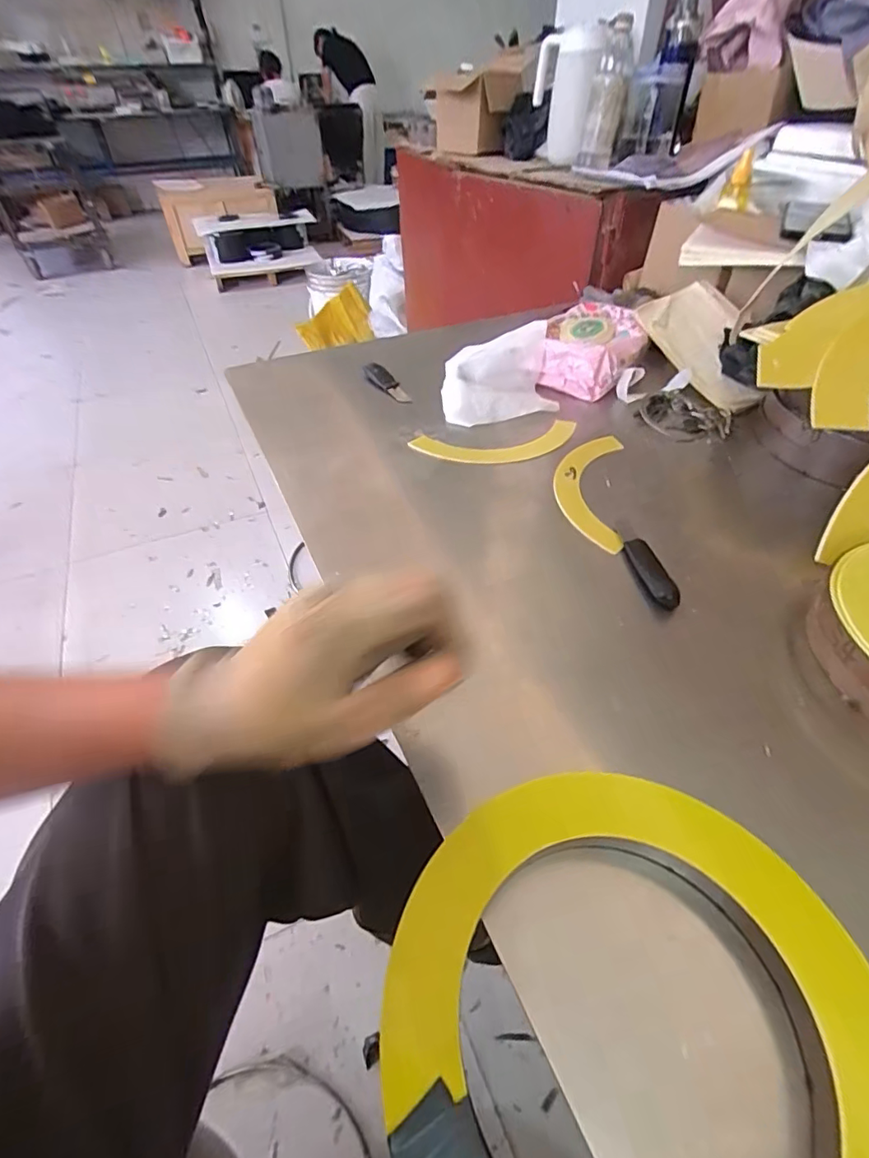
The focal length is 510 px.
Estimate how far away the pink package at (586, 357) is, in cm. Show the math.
Edge pixels: (543, 345), (647, 345)
Actual span across the view ~ 14.3 cm
Span in the image = 647 - 543 = 104 px
Depth = focal length * actual span / span in the image = 510 * 14.3 / 104 = 70.1 cm
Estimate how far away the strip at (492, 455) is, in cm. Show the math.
Edge pixels: (409, 448), (576, 428)
Actual span across the view ~ 19.3 cm
Span in the image = sqrt((576 - 409)**2 + (448 - 428)**2) = 168 px
Depth = focal length * actual span / span in the image = 510 * 19.3 / 168 = 58.6 cm
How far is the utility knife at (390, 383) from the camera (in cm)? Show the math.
Edge pixels: (365, 365), (410, 402)
Actual span across the view ~ 7.8 cm
Span in the image = sqrt((410 - 365)**2 + (402 - 365)**2) = 58 px
Depth = focal length * actual span / span in the image = 510 * 7.8 / 58 = 68.6 cm
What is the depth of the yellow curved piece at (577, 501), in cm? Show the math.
Edge pixels: (610, 435), (610, 555)
Actual span across the view ~ 12.3 cm
Span in the image = 555 - 435 = 120 px
Depth = focal length * actual span / span in the image = 510 * 12.3 / 120 = 52.3 cm
